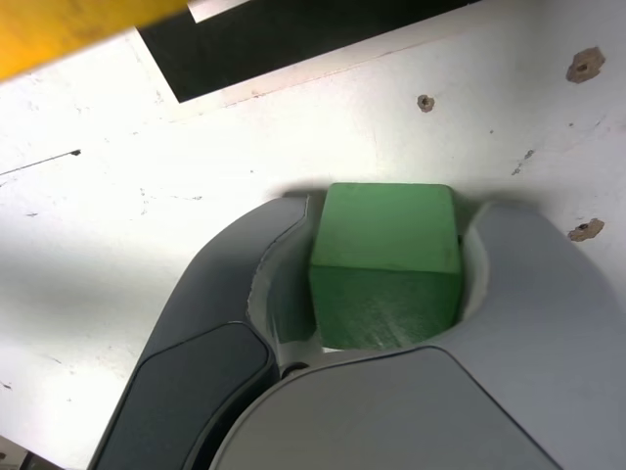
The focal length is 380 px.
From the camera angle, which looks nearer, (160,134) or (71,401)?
(160,134)

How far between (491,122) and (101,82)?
0.121m

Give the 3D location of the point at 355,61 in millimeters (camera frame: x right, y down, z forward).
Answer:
(12, -48, 104)

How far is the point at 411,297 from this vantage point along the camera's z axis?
10.3 centimetres

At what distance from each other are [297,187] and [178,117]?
46mm

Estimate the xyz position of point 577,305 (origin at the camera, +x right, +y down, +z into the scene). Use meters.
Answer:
(0.048, 0.013, 0.068)

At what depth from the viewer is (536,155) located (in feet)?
0.368

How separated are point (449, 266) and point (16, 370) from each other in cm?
35.8

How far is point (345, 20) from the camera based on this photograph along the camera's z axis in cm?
9.7

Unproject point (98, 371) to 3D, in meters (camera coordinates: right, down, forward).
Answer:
(-0.155, 0.100, 0.277)

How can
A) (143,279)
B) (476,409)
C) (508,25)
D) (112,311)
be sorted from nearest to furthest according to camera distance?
(476,409) → (508,25) → (143,279) → (112,311)

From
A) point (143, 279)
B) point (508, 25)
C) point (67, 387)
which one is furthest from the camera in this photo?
point (67, 387)

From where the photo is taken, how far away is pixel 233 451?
0.053 metres

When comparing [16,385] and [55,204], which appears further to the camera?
[16,385]

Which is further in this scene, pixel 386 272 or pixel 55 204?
pixel 55 204

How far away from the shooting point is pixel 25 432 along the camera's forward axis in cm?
42.7

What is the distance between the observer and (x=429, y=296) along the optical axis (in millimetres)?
101

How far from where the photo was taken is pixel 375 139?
0.388 ft

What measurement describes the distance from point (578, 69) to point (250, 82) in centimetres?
8.7

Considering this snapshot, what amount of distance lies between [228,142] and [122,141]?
0.132 feet

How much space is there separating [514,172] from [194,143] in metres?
0.105

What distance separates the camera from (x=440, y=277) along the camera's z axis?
3.84 inches

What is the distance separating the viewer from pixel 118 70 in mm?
118
